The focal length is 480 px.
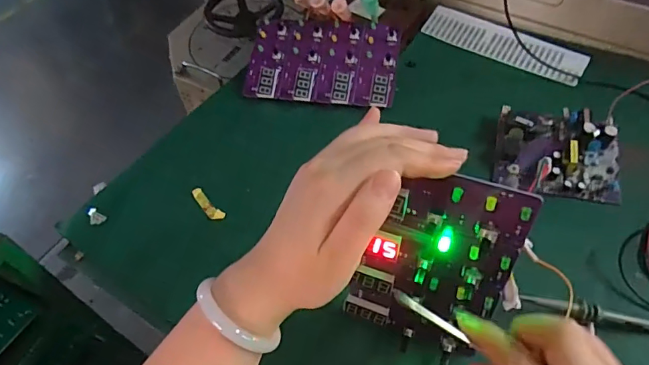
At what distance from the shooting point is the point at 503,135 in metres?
0.519

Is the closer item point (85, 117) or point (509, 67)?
point (509, 67)

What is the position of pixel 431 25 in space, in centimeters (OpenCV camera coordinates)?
(14.5, -21.5, 64.8)

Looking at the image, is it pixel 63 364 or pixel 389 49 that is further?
pixel 63 364

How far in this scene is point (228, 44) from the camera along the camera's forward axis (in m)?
0.980

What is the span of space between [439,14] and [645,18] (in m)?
0.244

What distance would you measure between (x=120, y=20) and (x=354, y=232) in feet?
6.935

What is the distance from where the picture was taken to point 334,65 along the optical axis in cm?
59.1

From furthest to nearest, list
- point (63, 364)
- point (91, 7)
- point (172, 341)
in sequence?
point (91, 7)
point (63, 364)
point (172, 341)

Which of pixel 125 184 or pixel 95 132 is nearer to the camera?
pixel 125 184

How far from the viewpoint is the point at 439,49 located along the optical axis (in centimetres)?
63.0

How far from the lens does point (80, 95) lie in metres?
1.977

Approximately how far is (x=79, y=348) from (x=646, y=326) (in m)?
0.681

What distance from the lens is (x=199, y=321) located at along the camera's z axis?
0.292 m

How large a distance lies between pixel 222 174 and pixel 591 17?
19.39 inches

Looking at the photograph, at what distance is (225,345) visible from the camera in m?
0.289

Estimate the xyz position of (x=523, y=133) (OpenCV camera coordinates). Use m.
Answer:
(0.210, -0.052, 0.502)

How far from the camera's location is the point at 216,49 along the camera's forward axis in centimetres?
97.1

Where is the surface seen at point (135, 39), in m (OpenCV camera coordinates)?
(-0.837, -0.636, 2.105)

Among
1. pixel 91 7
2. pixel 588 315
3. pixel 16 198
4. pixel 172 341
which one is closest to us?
pixel 172 341

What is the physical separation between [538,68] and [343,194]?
441 millimetres

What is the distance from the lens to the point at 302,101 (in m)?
0.589

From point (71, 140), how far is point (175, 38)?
1187mm
